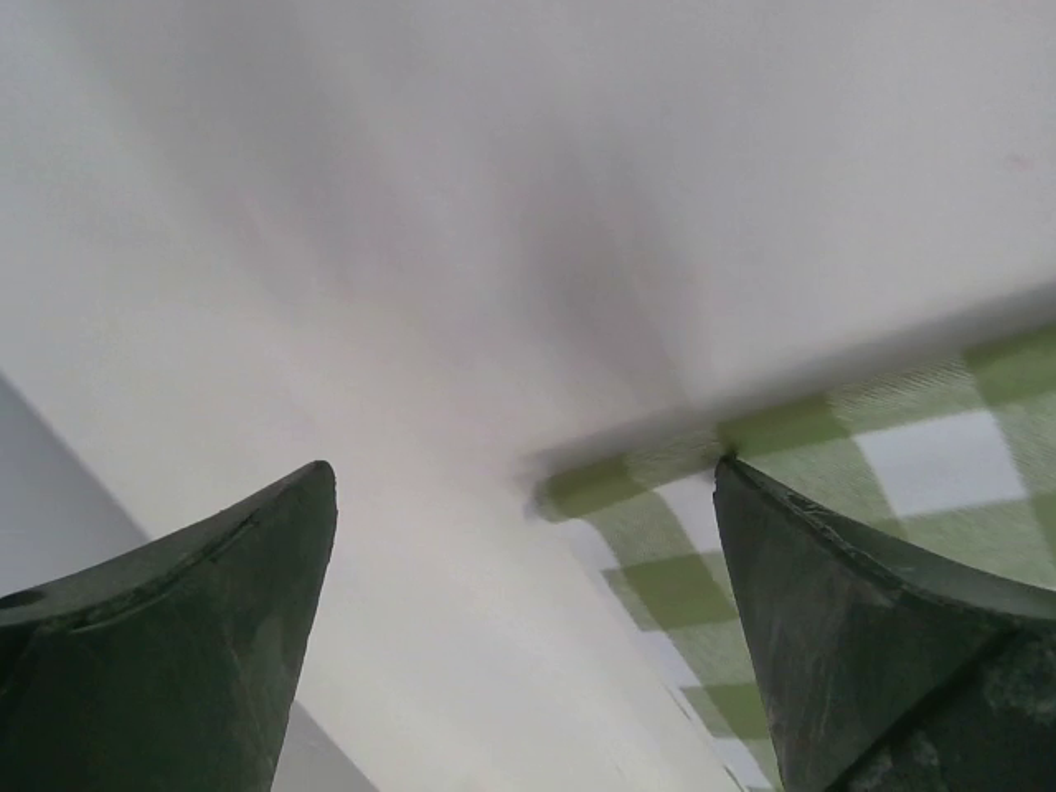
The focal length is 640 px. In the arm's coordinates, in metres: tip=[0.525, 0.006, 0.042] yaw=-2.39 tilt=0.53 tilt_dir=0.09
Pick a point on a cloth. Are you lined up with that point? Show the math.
Cloth: pixel (936, 452)
Where the gripper would land: (556, 431)
Offset right in the picture ≈ 0.082 m
Offset up in the picture ≈ 0.016 m (measured parallel to the ground, though from here the point appears below the landing spot)
Picture right, in the arm's axes = (cos(yaw), sin(yaw)) = (cos(-2.39), sin(-2.39)) = (-0.731, -0.683)
Picture up, in the arm's axes = (-sin(yaw), cos(yaw)) = (0.683, -0.731)
Move = offset right × picture right + offset up × picture up = 0.082 × (-0.731, -0.683) + 0.016 × (0.683, -0.731) = (-0.049, -0.068) m
Target = tip + move = (0.525, 0.006) + (-0.049, -0.068) = (0.476, -0.062) m
Length of the move = √((-0.049)² + (-0.068)²) = 0.084 m
Lined up (within 0.02 m)? 0.084 ≥ 0.02, so no
